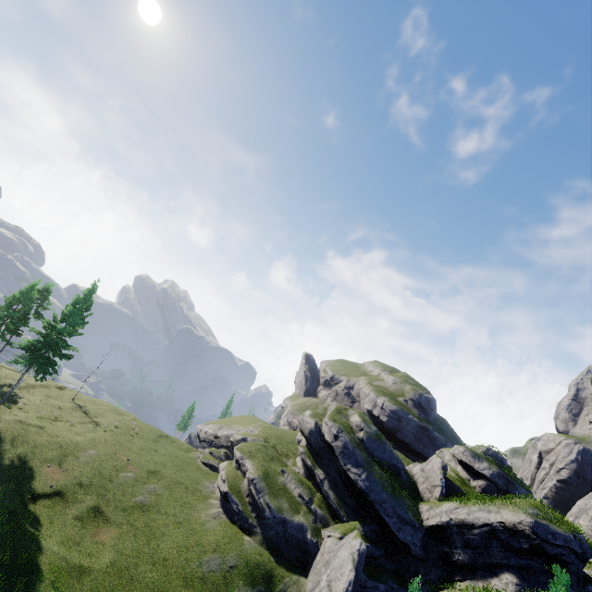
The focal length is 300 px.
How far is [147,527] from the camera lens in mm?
26219

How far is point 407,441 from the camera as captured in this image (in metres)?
53.2

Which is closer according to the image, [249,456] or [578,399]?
[249,456]

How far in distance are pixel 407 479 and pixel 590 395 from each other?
259ft

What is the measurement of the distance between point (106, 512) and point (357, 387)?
50210 millimetres

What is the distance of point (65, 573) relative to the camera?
18891mm

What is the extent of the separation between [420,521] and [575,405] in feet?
261

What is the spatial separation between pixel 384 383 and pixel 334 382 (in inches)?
460

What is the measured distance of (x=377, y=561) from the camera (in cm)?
2870

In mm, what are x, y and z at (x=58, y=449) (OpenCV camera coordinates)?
(-23421, 15112, 29219)

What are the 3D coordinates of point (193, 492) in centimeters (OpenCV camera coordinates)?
(-1144, 2200, 3312)

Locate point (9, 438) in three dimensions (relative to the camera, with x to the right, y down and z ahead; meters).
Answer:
(-25.66, 12.81, 26.53)

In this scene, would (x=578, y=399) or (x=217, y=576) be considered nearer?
(x=217, y=576)

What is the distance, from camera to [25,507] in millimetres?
21750

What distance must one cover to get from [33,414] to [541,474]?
80238 mm

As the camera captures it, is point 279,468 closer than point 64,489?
No

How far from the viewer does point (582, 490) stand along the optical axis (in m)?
50.0

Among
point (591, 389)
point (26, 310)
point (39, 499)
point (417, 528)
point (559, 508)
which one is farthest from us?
point (591, 389)

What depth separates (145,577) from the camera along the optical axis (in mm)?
21859

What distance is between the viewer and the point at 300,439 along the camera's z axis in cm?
4050

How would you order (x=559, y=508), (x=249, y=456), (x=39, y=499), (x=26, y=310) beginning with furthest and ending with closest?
(x=559, y=508) → (x=26, y=310) → (x=249, y=456) → (x=39, y=499)

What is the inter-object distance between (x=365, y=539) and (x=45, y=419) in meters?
37.6

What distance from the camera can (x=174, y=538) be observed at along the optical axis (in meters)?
26.0
